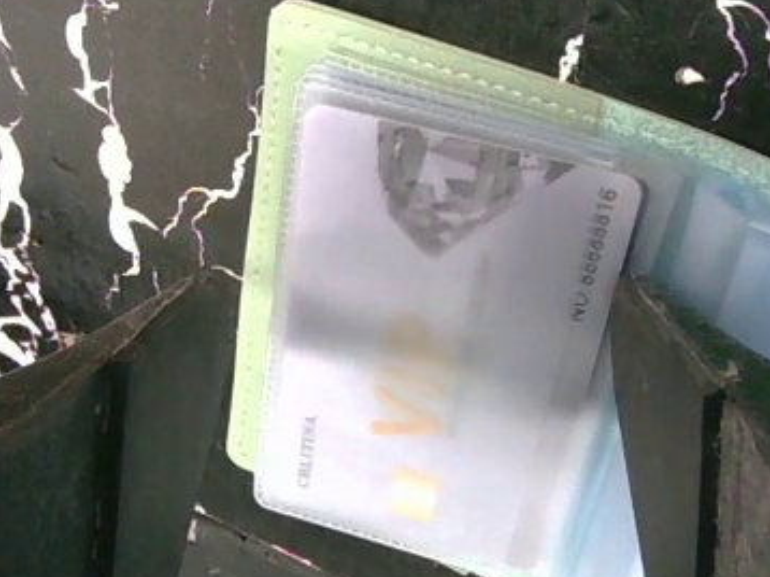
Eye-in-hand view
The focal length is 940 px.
How wide must the gripper open to fit around the white card?
1. 5.7 cm
2. 2.8 cm
Answer: 1
Tell me the distance from the viewpoint to the white card.
1. 25.0 cm
2. 5.8 cm
3. 15.3 cm
4. 9.4 cm
Answer: 3
